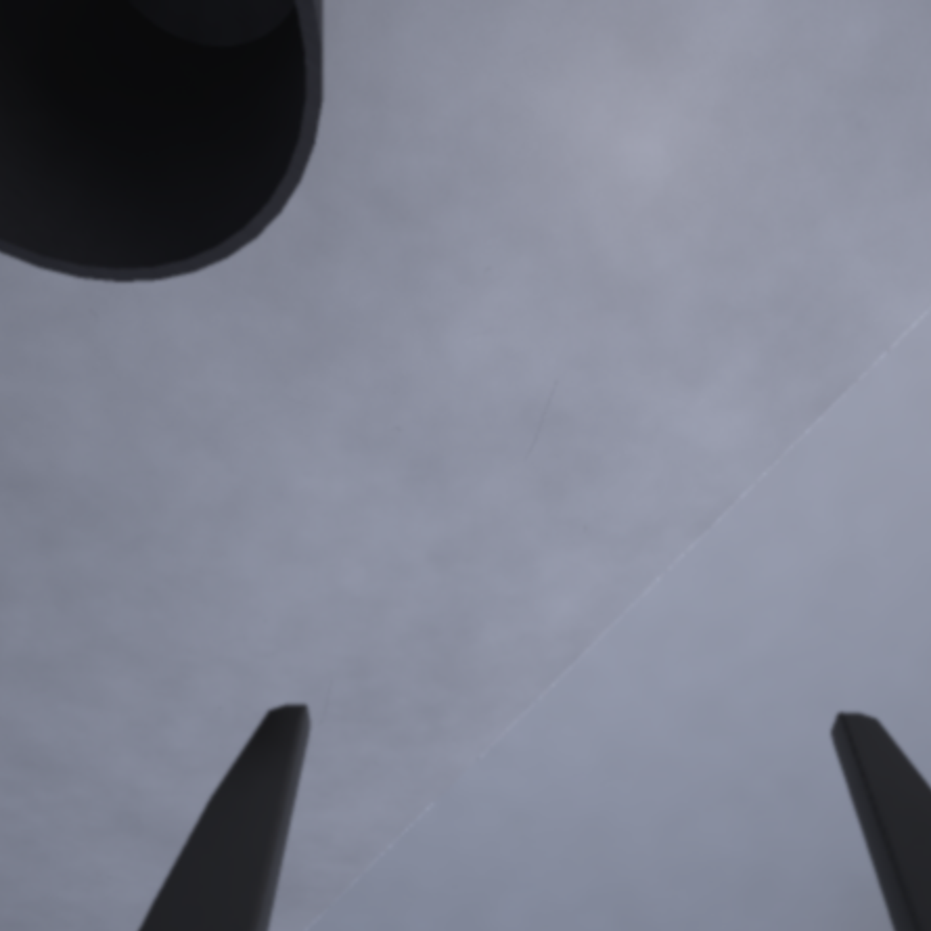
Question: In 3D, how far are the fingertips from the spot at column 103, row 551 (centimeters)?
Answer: 32.9 centimeters

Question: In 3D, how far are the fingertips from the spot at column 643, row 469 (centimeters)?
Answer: 25.8 centimeters

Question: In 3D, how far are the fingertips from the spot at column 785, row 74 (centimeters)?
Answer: 23.0 centimeters

